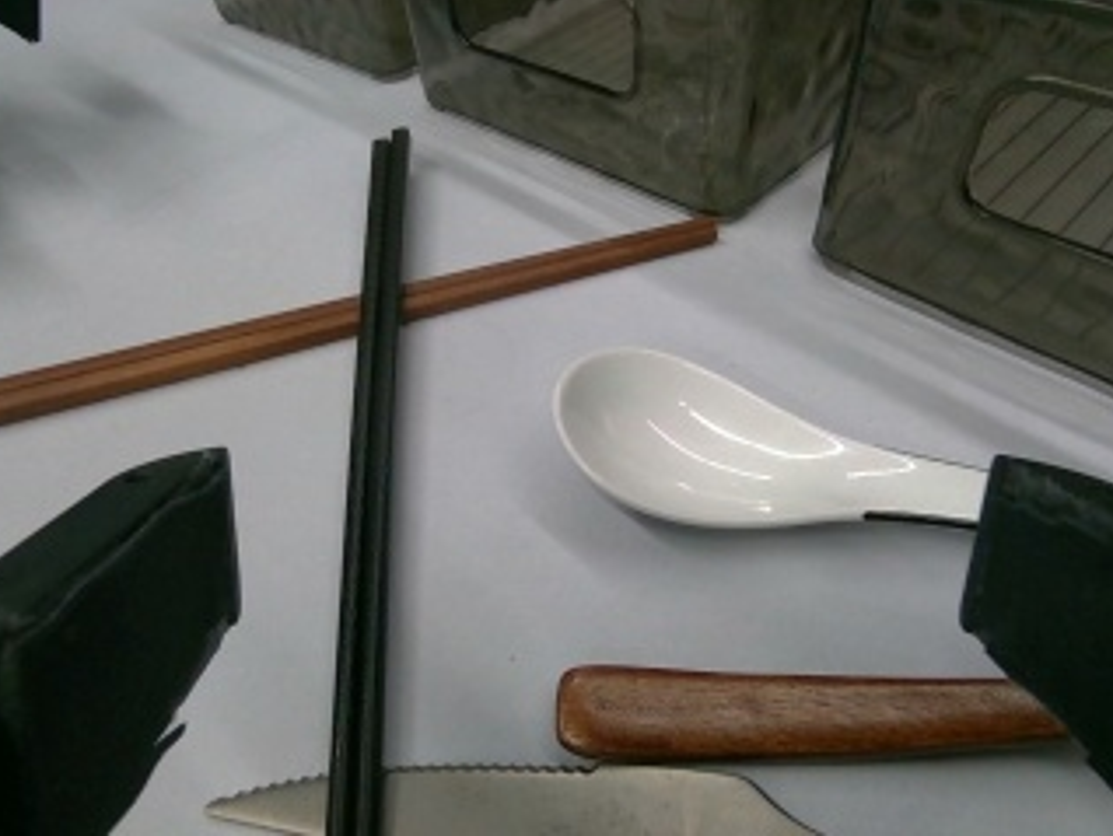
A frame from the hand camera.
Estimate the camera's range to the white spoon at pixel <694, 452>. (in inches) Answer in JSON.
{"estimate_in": 6.6}
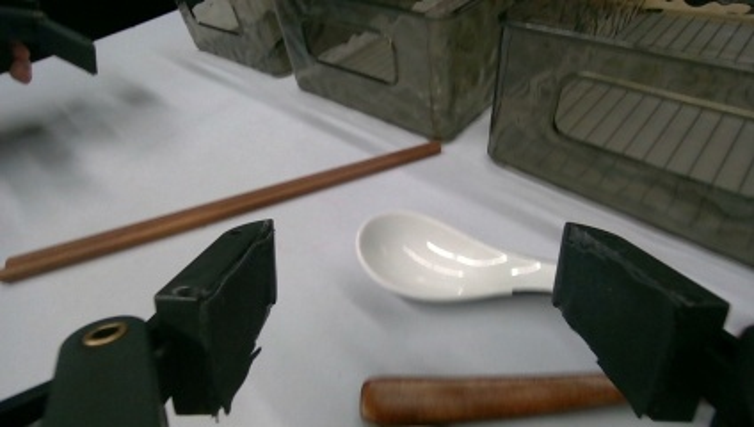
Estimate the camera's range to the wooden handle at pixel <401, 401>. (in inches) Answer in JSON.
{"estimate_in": 5.3}
